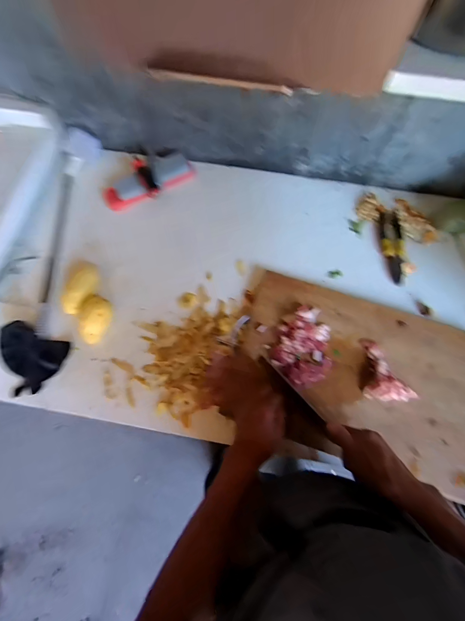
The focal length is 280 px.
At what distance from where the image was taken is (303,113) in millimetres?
621

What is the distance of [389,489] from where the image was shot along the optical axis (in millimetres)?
386

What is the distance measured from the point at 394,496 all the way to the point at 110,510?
4.369ft

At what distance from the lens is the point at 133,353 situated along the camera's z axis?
613 mm

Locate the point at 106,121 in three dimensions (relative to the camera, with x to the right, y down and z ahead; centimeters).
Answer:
(-31.9, -47.7, 70.6)

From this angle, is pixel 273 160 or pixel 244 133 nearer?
pixel 244 133

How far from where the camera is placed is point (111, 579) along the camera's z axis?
45.80 inches

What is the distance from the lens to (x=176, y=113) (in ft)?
2.153

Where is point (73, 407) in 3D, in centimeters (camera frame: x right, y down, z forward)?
(-33.9, 20.7, 59.6)

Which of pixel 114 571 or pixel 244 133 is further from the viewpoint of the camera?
pixel 114 571

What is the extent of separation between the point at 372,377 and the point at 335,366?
77 mm

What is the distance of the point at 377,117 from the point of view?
23.44 inches

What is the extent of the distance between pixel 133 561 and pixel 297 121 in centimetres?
168.3

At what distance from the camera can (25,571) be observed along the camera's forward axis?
115.7cm

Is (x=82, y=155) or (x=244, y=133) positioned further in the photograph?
(x=82, y=155)

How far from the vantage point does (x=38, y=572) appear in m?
1.156

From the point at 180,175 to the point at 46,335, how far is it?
499 millimetres

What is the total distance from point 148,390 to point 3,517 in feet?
4.354

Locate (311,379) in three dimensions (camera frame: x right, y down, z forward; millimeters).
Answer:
(160, 139, 567)

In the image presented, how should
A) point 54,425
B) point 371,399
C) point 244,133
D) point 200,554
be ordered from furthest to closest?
point 54,425
point 244,133
point 371,399
point 200,554

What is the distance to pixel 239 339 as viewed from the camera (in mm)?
620

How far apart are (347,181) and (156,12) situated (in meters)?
0.562

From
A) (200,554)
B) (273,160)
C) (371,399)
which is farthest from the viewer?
(273,160)
